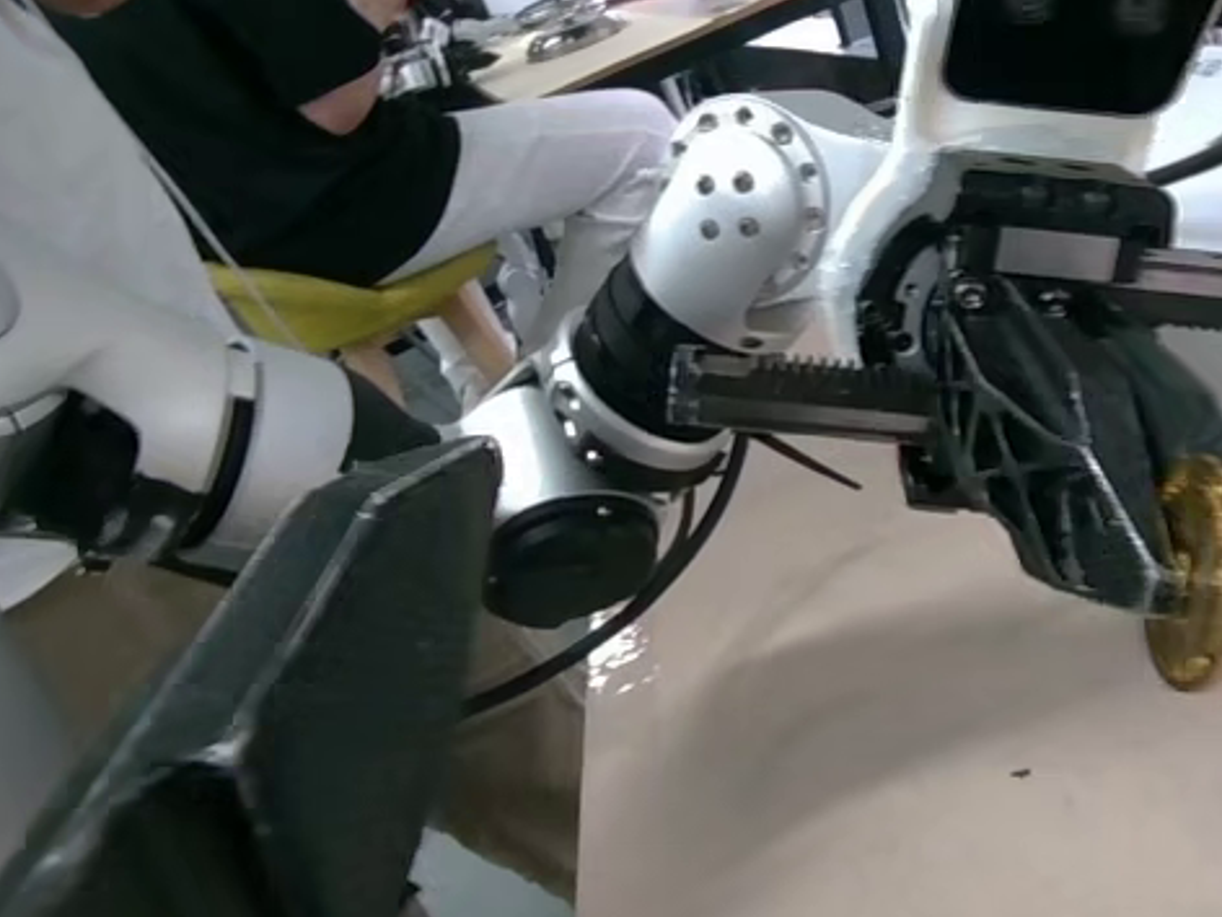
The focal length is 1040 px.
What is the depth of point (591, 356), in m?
0.315
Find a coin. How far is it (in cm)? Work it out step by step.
Pixel: (1197, 566)
Endpoints: (1189, 691), (1216, 457)
Size in pixels = sqrt((1216 - 1189)^2 + (691 - 457)^2) = 236 px
Real size: about 2.2 cm
Distance from the camera = focal length * real size / size in pixels = 1040 * 2.2 / 236 = 9.7 cm
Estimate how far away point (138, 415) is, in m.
0.270
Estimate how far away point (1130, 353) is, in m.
0.138
